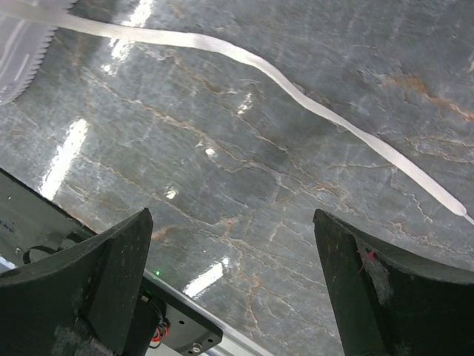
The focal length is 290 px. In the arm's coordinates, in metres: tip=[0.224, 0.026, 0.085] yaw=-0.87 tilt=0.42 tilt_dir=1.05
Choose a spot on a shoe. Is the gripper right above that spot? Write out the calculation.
Shoe: at (25, 40)
Going straight down, the gripper lands at: (247, 160)
Offset right in the image ~ -0.131 m
Offset up in the image ~ 0.082 m
Image right, in the arm's axes = (cos(yaw), sin(yaw)) = (cos(-0.87), sin(-0.87)) = (0.645, -0.764)
Image up, in the arm's axes = (-sin(yaw), cos(yaw)) = (0.764, 0.645)
Move = offset right * image right + offset up * image up = -0.131 * (0.645, -0.764) + 0.082 * (0.764, 0.645) = (-0.022, 0.153) m
Goal = tip + move = (0.224, 0.026) + (-0.022, 0.153) = (0.202, 0.179) m
Length of the move = sqrt((-0.022)**2 + 0.153**2) = 0.155 m
Lined up (within 0.02 m)? 0.155 >= 0.02, so no
